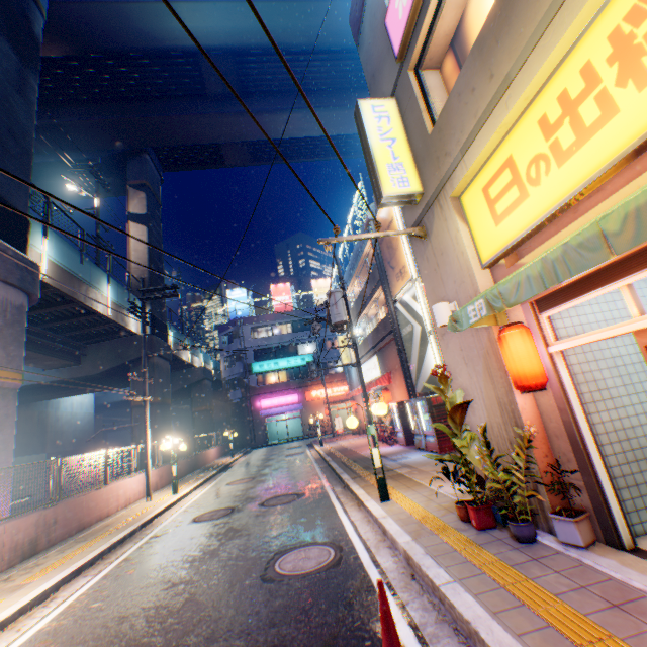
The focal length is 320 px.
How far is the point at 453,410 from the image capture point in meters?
5.56

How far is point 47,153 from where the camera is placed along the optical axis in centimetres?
2422

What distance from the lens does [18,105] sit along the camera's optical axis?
12258mm

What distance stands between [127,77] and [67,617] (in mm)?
28414

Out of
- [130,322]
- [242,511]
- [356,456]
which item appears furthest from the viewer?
[130,322]

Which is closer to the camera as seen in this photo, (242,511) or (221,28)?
(242,511)

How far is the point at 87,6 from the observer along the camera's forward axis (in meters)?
16.7

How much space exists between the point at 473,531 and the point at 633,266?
4259mm

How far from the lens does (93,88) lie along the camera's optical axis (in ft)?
72.2

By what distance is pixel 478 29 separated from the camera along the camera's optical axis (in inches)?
209

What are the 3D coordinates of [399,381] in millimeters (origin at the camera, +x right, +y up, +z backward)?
(4081, -3108, -17297)

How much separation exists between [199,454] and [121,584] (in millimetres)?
18435

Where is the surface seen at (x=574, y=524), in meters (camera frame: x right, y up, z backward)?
(3.12, -2.50, -4.02)

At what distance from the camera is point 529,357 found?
4461 millimetres

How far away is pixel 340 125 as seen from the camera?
86.9 ft

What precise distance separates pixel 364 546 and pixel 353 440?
57.8ft

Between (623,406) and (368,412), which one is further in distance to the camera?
(368,412)

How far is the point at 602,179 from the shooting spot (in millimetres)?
3350

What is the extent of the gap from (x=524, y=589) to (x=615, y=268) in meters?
3.55

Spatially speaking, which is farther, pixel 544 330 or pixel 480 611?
pixel 544 330

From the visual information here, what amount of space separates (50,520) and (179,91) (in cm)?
2645

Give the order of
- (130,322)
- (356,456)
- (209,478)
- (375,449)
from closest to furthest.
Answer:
(375,449)
(356,456)
(209,478)
(130,322)

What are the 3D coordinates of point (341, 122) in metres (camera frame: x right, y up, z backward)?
(1.43, 16.27, -26.23)
